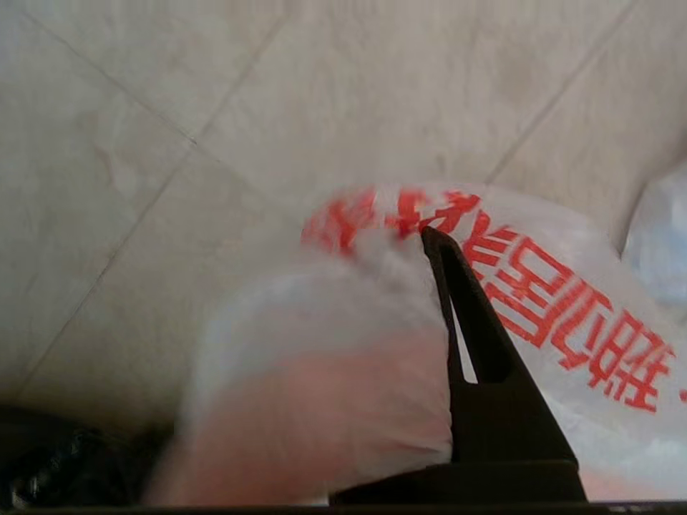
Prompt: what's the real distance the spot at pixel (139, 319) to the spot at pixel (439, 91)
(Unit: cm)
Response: 45.7 cm

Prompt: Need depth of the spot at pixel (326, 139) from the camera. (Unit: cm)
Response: 54.0 cm

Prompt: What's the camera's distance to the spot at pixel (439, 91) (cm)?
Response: 52.5 cm

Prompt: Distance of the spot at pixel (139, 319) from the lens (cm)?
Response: 59.6 cm

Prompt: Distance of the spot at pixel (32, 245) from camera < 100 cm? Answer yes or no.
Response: yes

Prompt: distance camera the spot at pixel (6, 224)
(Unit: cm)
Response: 59.9 cm

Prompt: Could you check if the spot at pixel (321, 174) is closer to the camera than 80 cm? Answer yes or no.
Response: yes

